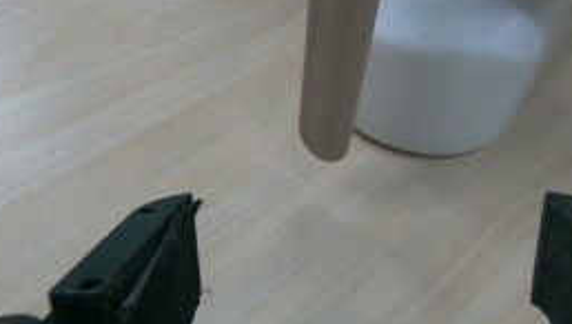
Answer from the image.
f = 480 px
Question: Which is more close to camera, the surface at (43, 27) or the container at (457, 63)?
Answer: the container at (457, 63)

